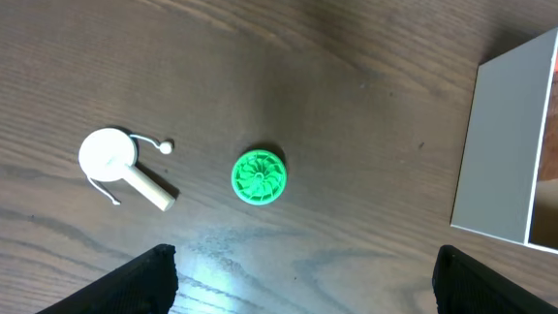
Prompt: If a vertical line swept across the image from left to right, which would it hit last: the white toy at (110, 155) or the green toy at (258, 177)? Answer in JSON.
Response: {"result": "the green toy"}

Prompt: Sliding the white toy at (110, 155) straight sideways out of the frame, which way is the shorter trip, left or right? Answer in JSON.
Response: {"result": "left"}

